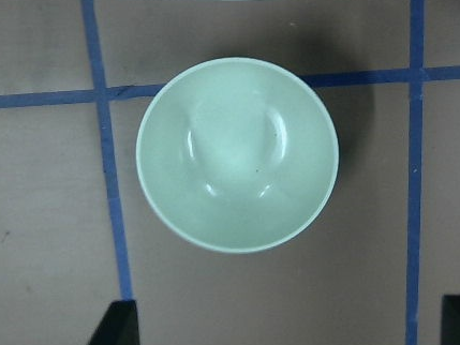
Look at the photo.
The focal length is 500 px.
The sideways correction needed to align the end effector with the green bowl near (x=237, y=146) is 24 mm left.
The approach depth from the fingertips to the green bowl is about 226 mm.
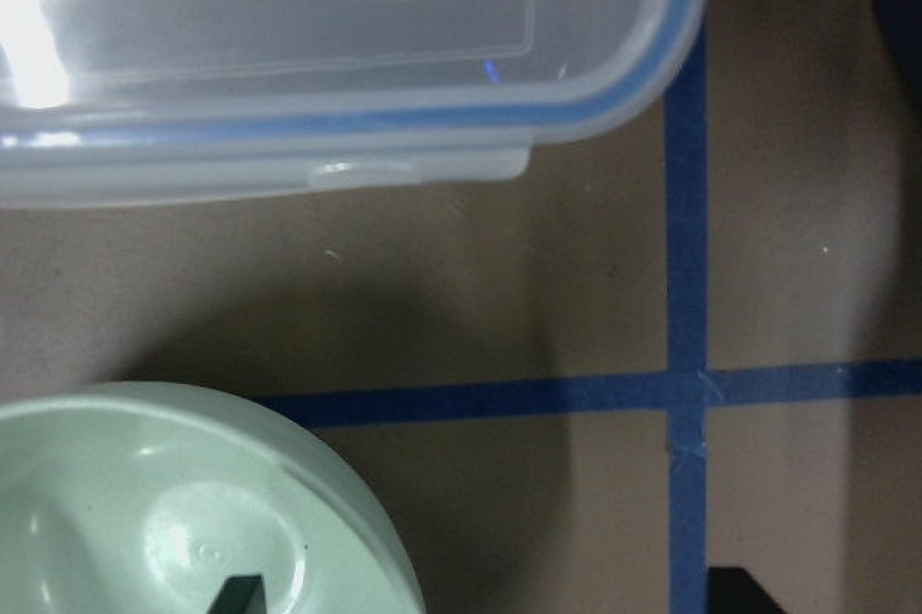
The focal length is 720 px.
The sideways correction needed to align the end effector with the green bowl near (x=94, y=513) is 105 mm left.
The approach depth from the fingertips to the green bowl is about 38 mm.
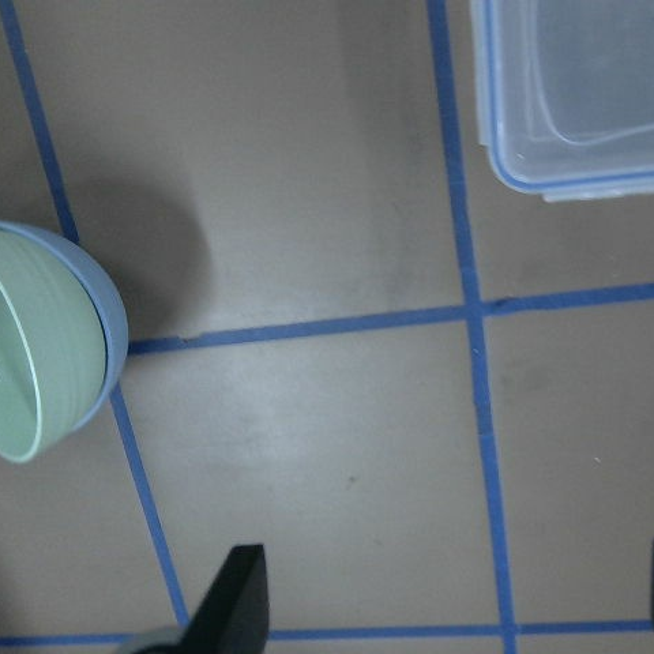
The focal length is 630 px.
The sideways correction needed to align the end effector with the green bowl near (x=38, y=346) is 193 mm left.
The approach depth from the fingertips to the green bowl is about 149 mm.
